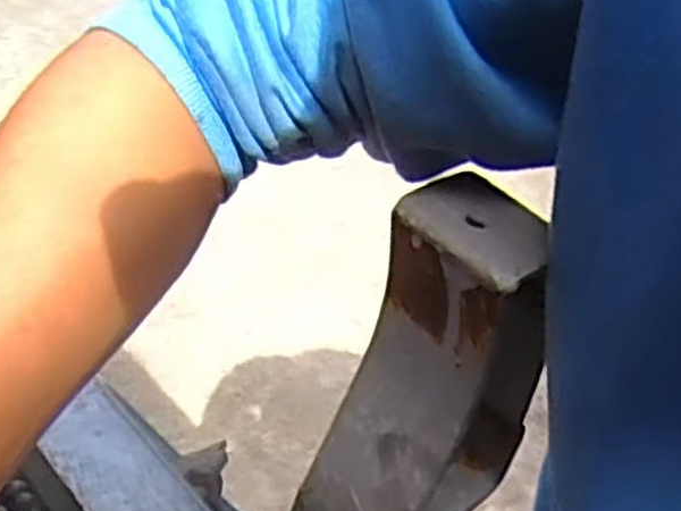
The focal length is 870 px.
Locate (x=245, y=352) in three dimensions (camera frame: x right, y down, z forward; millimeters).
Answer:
(-195, 200, 1796)

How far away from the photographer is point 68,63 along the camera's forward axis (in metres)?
0.268

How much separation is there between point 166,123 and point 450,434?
13.7 centimetres

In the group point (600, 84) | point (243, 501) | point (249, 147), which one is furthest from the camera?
point (243, 501)

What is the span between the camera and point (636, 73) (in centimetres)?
21.2

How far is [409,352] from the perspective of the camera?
30.7 cm

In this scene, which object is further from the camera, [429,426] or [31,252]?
[429,426]

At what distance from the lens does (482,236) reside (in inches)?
10.56

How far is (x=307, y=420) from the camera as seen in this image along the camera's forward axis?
172.2 centimetres

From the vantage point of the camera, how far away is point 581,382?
250mm

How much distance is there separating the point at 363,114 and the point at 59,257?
100 millimetres

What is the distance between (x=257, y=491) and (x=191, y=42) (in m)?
1.437

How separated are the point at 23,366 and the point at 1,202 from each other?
46mm

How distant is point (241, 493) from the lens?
5.253 feet

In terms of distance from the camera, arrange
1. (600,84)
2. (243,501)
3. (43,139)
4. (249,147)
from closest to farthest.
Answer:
(600,84)
(43,139)
(249,147)
(243,501)

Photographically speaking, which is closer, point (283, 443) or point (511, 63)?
point (511, 63)

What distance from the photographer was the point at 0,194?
24.1 centimetres

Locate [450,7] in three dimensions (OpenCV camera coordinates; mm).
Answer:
(29, -66, 234)

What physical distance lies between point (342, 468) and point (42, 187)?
0.157 metres

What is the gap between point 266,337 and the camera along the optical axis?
5.906ft

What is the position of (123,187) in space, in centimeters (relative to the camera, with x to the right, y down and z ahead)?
(-6.2, -1.9, 25.3)

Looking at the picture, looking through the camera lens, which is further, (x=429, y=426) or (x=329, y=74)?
(x=429, y=426)

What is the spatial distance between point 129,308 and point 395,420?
10.7cm
